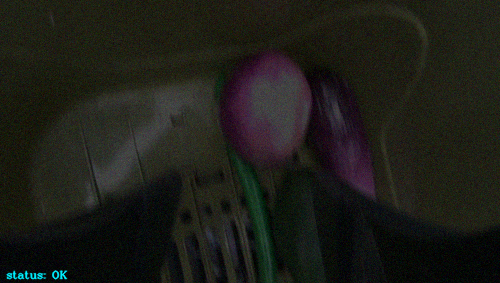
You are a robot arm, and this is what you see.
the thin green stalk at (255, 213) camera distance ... 21.9 centimetres
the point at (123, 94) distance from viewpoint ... 20.9 centimetres
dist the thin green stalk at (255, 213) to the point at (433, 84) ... 14.7 centimetres
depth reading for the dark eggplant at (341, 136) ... 20.4 centimetres
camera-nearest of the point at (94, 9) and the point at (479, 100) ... The point at (94, 9)
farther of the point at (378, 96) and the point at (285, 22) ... The point at (378, 96)
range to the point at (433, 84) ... 16.5 centimetres
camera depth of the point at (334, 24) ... 16.9 centimetres
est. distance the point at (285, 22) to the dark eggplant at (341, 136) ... 8.9 centimetres
